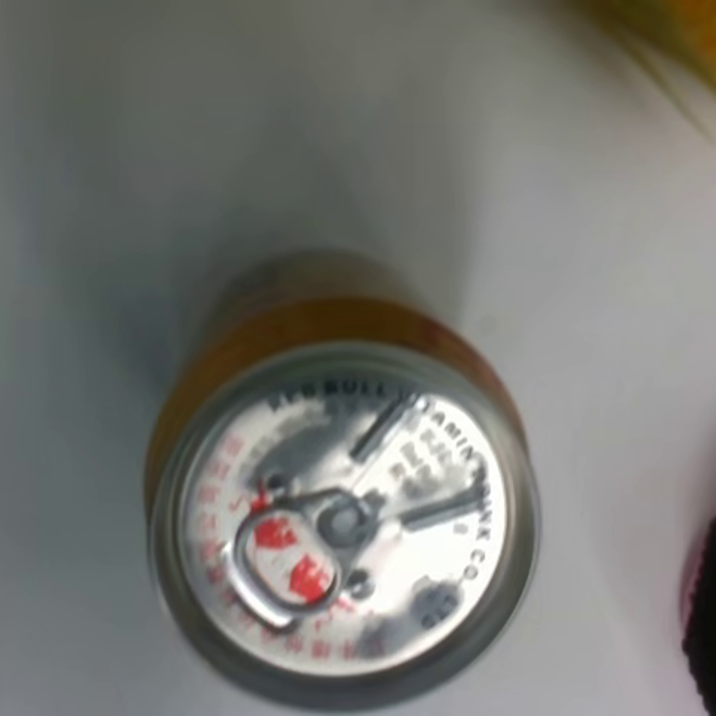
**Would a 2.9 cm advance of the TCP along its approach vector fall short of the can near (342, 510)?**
no

